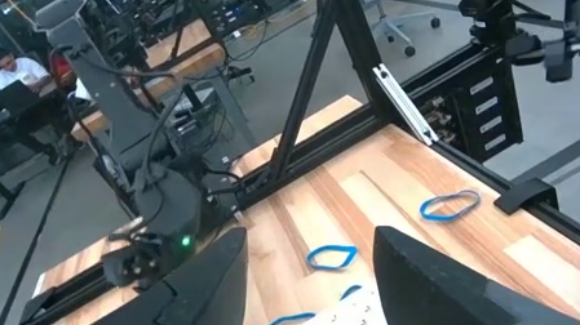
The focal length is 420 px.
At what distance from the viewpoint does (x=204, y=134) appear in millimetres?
2917

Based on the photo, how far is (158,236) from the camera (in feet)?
1.471

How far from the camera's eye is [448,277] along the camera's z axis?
0.249 ft

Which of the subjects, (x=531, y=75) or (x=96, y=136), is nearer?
(x=96, y=136)

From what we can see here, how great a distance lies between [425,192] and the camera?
57.2 centimetres

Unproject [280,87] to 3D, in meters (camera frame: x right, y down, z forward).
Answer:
(-0.076, -0.605, 3.383)

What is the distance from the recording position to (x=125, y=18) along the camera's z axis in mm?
2227

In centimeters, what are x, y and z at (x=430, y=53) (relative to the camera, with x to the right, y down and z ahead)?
(93.9, -72.8, 283.8)

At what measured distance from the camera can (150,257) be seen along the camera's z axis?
45.8 cm

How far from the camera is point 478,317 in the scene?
6.2 cm

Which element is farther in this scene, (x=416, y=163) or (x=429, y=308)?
(x=416, y=163)

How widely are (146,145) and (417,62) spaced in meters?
2.607

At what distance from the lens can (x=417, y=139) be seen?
67.3cm

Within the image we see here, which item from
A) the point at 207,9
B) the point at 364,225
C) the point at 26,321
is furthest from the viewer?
the point at 207,9

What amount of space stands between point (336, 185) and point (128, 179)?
12.70 inches

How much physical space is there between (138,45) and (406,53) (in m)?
1.843

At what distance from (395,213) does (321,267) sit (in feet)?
0.408

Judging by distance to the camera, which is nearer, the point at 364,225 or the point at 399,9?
the point at 364,225

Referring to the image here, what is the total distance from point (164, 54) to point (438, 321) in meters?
2.179

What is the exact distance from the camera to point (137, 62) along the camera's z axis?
6.645ft

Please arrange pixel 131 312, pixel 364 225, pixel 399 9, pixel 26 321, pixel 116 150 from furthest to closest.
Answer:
pixel 399 9, pixel 26 321, pixel 364 225, pixel 116 150, pixel 131 312

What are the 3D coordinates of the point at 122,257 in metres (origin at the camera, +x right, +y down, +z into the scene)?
(-0.187, 0.106, 0.456)

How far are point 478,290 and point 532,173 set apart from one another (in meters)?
1.862
